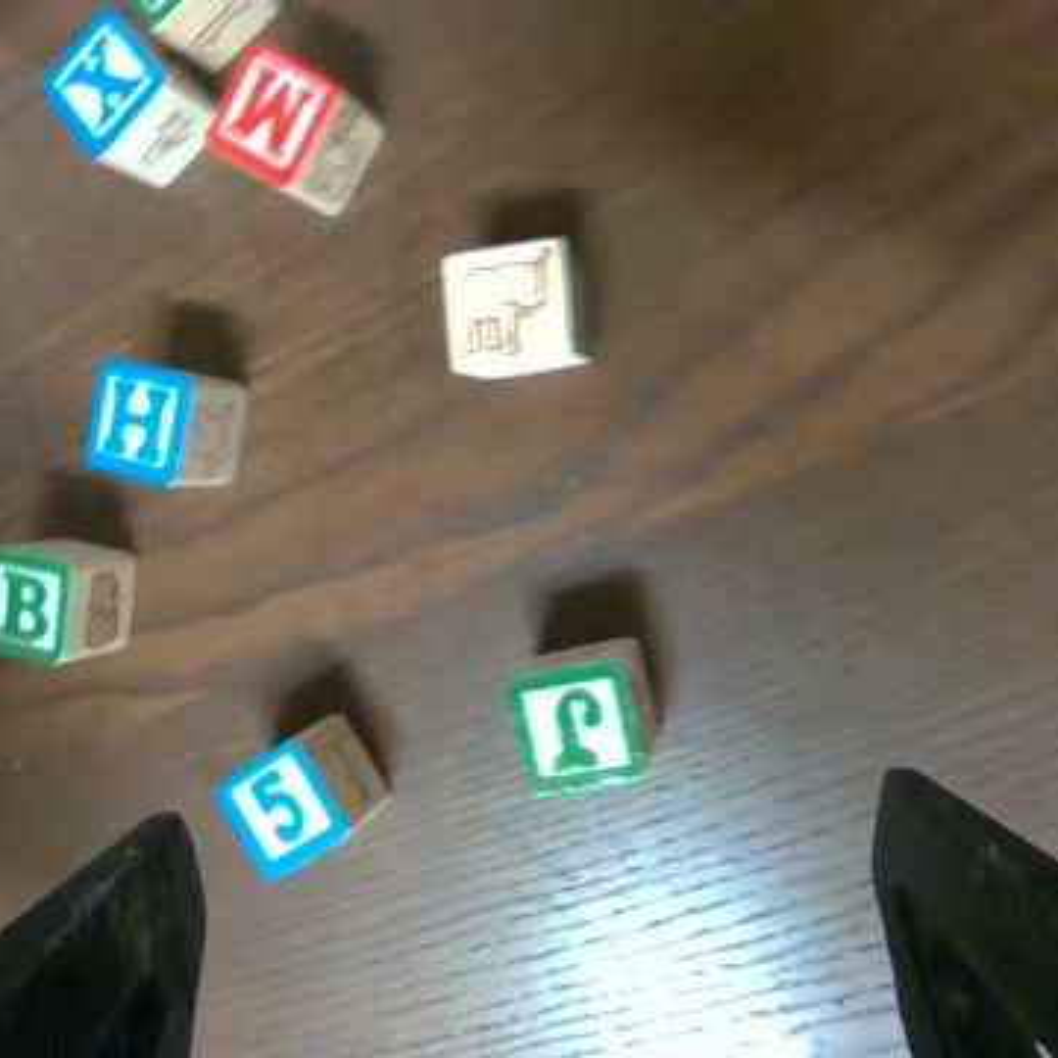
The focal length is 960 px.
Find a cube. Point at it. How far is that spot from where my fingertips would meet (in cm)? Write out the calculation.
Where the fingertips would meet: pixel (502, 874), depth ≈ 9.5 cm
Cube: pixel (295, 130), depth ≈ 24.6 cm
Forward = object depth - fingertip depth = 24.6 - 9.5 = 15.1 cm
Right of the fingertips ≈ -5.4 cm
Down from the fingertips ≈ -13.7 cm
Straight-line distance = √(forward² + right² + down²) = √(15.1² + (-5.4)² + (-13.7)²) = 21.1 cm
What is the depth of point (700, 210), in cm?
24.9
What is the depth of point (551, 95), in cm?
25.8
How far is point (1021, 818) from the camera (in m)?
0.236
